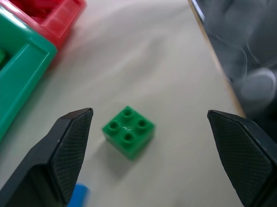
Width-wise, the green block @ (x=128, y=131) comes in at 0.036 meters.
